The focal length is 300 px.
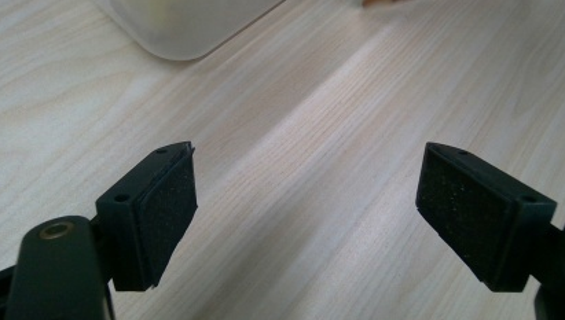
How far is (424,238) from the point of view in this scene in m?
0.15

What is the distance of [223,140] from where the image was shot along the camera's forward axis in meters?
0.14

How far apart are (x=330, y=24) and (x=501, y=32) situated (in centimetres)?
13.6

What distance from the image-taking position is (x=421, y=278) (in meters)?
0.14

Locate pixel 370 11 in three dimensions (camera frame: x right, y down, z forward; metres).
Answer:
(0.058, -0.098, 0.194)

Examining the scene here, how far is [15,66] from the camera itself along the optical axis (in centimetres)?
13.6

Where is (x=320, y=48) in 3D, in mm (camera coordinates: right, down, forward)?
(23, -66, 176)

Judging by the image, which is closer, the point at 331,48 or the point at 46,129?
the point at 46,129

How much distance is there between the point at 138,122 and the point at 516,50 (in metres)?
0.26

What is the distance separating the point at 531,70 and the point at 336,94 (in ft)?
0.51

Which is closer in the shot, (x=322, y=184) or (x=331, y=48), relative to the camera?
(x=322, y=184)

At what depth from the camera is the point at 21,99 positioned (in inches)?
5.20

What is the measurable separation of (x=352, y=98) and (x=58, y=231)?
0.15 m

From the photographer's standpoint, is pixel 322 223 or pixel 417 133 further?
pixel 417 133

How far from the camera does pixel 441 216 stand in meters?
0.07

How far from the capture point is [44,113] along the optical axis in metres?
0.13

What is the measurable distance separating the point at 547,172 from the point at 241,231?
0.629ft

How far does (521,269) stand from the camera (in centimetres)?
5.7

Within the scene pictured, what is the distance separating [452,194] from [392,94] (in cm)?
11.9

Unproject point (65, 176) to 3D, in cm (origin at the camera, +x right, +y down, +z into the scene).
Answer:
(-9.2, 0.7, 12.6)

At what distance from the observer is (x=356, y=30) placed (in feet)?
0.61
